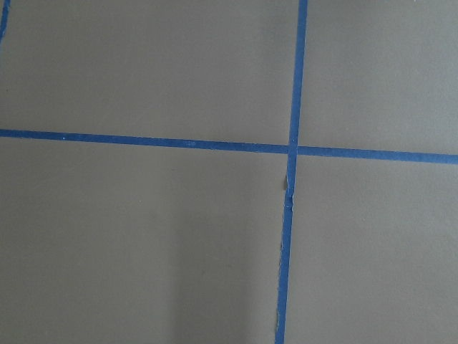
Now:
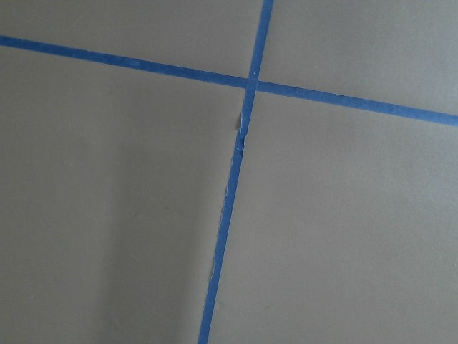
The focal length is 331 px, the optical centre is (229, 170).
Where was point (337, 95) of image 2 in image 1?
[370, 151]
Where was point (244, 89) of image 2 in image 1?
[286, 155]
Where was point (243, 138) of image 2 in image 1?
[291, 197]
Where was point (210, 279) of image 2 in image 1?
[275, 331]
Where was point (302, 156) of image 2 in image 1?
[346, 207]
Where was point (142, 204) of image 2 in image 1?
[207, 265]
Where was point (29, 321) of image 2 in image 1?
out of view
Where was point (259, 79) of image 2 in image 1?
[298, 144]
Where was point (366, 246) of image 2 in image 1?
[420, 286]
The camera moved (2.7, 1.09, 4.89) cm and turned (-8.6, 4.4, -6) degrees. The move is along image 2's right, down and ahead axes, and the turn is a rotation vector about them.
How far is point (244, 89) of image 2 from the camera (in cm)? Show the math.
Same point in image 1: (286, 155)
Lens distortion: small
Without the rotation = (286, 155) rotated by (8.6, -4.4, 6) degrees = (265, 110)
Disparity in x = 265 − 244 = 21 px
Pixels from centre = 265 − 229 = 36 px
Depth = (focal length × move right − pixels from centre × move ahead) ÷ disparity = (331 × 2.7 − 36 × 4.89) ÷ 21 = (893.7 − 176.04) ÷ 21 = 717.66 ÷ 21 = 34.2 cm
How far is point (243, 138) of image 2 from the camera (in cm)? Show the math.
Same point in image 1: (291, 197)
Lens distortion: small
Without the rotation = (291, 197) rotated by (8.6, -4.4, 6) degrees = (264, 152)
Disparity in x = 264 − 243 = 21 px
Pixels from centre = 264 − 229 = 35 px
Depth = (focal length × move right − pixels from centre × move ahead) ÷ disparity = (331 × 2.7 − 35 × 4.89) ÷ 21 = (893.7 − 171.15) ÷ 21 = 722.55 ÷ 21 = 34.4 cm
